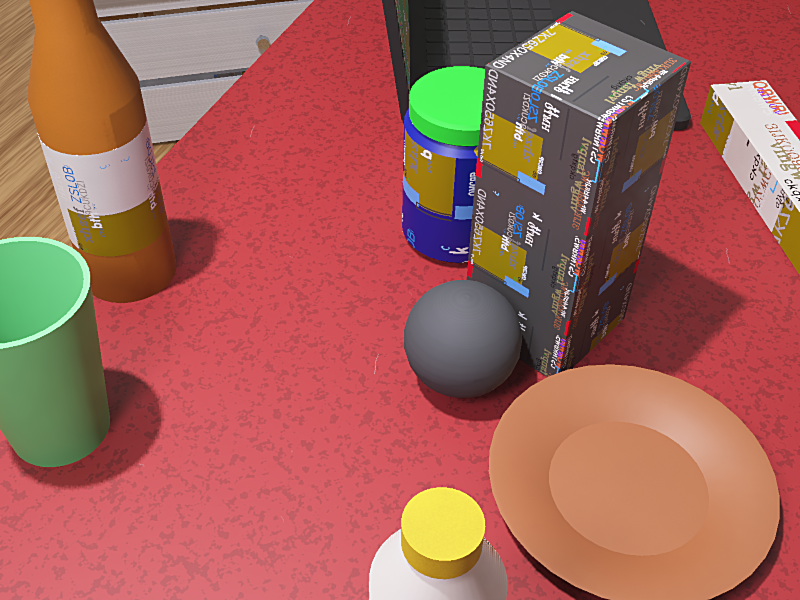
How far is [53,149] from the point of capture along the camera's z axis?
0.530m

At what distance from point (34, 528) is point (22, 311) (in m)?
0.113

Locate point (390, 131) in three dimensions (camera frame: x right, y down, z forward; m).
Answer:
(-0.007, -0.129, 0.743)

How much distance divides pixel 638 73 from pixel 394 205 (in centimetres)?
24.9

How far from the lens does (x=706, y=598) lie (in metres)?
0.458

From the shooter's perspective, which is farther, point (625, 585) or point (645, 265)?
point (645, 265)

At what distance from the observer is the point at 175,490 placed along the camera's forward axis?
51.3cm

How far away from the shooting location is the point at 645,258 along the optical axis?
0.646 m

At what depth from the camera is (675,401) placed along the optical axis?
545 mm

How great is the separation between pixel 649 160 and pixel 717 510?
18.5 centimetres

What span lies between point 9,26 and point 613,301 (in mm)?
2240

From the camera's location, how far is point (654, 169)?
0.512m

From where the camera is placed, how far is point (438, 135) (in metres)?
0.569

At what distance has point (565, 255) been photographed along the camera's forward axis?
50.4 cm

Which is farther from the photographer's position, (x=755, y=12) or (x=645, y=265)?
(x=755, y=12)

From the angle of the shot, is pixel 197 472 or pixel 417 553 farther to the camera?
pixel 197 472

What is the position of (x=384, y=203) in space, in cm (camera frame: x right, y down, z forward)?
(-1.1, -6.8, 68.2)

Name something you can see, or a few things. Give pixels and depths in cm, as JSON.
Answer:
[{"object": "plate", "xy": [634, 484], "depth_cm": 51.5}, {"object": "cup", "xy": [52, 361], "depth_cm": 46.0}]
